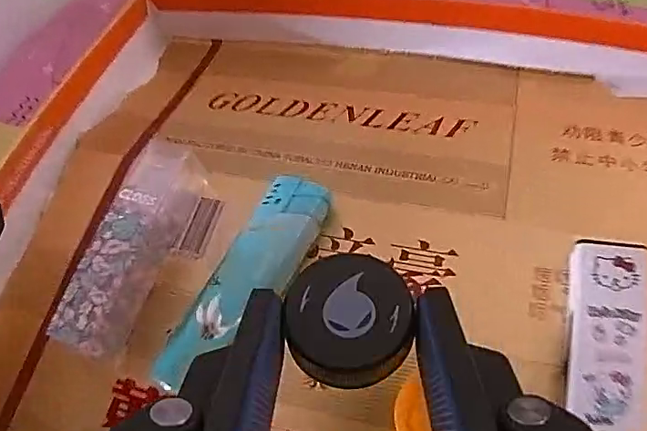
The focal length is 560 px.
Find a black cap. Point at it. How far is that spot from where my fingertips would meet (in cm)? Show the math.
Where the fingertips would meet: pixel (359, 313), depth ≈ 12.9 cm
Black cap: pixel (345, 311), depth ≈ 11.8 cm
Forward = object depth − fingertip depth = 11.8 − 12.9 = -1.1 cm
Right of the fingertips ≈ -0.3 cm
Down from the fingertips ≈ -0.4 cm
Distance = √(forward² + right² + down²) = √((-1.1)² + (-0.3)² + (-0.4)²) = 1.2 cm
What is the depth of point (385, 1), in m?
0.234
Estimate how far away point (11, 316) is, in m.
0.179
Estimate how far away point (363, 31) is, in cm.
24.7
